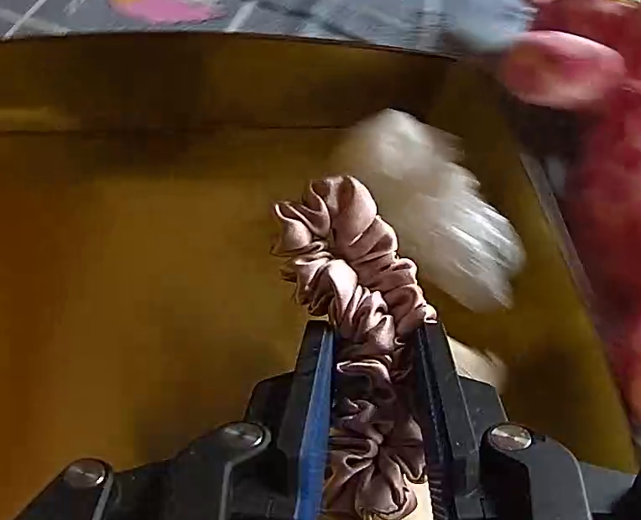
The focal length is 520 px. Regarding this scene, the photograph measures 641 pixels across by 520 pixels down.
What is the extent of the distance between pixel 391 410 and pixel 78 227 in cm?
13.5

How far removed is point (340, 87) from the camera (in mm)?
204

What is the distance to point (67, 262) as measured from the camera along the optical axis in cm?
17.4

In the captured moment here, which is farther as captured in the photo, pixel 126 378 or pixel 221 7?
pixel 221 7

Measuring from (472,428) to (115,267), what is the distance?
14.1 centimetres

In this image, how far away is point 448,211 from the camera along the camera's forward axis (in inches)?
6.79

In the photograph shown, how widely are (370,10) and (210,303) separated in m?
0.203

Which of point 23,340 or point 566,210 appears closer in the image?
point 23,340

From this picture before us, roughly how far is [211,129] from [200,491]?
17.0cm

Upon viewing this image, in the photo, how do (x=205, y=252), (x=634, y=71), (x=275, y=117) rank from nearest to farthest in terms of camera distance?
(x=205, y=252) → (x=275, y=117) → (x=634, y=71)

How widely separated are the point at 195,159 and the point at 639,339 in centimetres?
18.4

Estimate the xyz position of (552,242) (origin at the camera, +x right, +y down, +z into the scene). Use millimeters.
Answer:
(84, -5, 175)

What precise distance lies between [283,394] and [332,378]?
1.7 cm

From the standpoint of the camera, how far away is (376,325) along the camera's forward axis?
11.6cm

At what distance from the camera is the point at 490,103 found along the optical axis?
196 millimetres

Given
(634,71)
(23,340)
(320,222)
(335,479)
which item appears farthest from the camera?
(634,71)

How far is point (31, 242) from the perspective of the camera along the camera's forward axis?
17.2 centimetres

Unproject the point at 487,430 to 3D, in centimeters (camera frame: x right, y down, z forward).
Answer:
(2.7, 2.9, 7.9)

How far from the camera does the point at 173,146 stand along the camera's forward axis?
0.203m

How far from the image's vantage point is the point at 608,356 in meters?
0.156

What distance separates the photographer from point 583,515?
0.181ft

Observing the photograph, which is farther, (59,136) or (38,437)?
(59,136)

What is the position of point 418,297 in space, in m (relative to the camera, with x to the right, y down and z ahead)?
(0.023, 0.009, 0.121)
